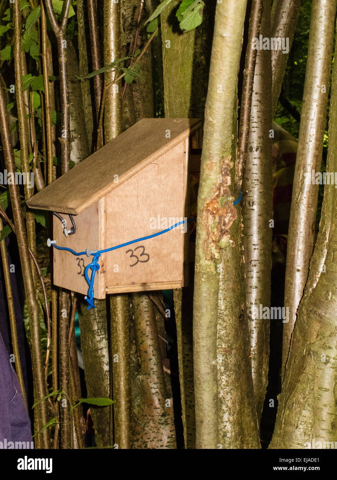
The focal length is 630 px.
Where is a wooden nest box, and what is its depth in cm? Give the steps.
Position in the image: (126, 209)
Edge pixels: (80, 293), (177, 118)
Size in pixels = √((177 - 80)² + (293 - 118)²) = 200 px
Real size ≈ 26.4 cm
Depth = focal length × real size / size in pixels = 630 × 26.4 / 200 = 83.2 cm
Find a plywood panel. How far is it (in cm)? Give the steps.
Position in the image: (113, 164)
Edge pixels: (31, 208), (198, 120)
Size in pixels = √((198 - 31)² + (208 - 120)²) = 189 px
Real size ≈ 25.1 cm
Depth = focal length × real size / size in pixels = 630 × 25.1 / 189 = 83.7 cm
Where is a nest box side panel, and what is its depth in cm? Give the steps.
Position in the image: (147, 219)
Edge pixels: (133, 290), (182, 141)
Size in pixels = √((182 - 133)² + (290 - 141)²) = 157 px
Real size ≈ 20.6 cm
Depth = focal length × real size / size in pixels = 630 × 20.6 / 157 = 82.7 cm
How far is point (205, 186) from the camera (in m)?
0.69
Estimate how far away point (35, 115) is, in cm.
108.3
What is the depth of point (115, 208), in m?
0.80
